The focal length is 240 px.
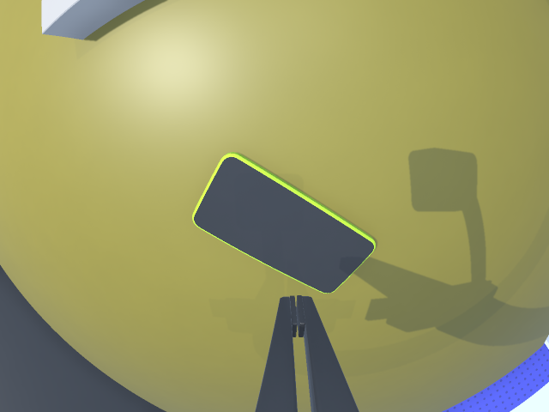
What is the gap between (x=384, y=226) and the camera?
185mm

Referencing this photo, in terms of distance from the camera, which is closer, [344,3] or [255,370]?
[344,3]

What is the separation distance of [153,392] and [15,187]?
490 millimetres

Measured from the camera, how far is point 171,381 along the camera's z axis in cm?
33.6

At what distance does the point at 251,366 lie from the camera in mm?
281

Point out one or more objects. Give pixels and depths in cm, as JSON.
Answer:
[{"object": "phone", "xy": [280, 225], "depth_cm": 18.0}]

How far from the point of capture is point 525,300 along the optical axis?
9.10 inches

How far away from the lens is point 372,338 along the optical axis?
0.247 meters

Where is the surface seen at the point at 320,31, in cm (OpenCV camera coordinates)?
(3.0, -11.6, 13.0)

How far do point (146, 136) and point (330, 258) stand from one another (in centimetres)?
17.6

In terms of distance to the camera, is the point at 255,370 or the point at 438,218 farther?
the point at 255,370

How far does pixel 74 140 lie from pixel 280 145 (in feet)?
0.631

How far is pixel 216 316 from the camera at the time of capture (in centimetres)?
23.9

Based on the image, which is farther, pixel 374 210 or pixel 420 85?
pixel 374 210

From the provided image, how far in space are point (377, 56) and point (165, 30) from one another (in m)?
0.152

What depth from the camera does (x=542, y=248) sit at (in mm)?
189

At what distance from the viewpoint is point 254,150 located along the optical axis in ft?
0.547

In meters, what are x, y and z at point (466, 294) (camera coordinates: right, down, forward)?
(0.235, 0.109, 0.218)
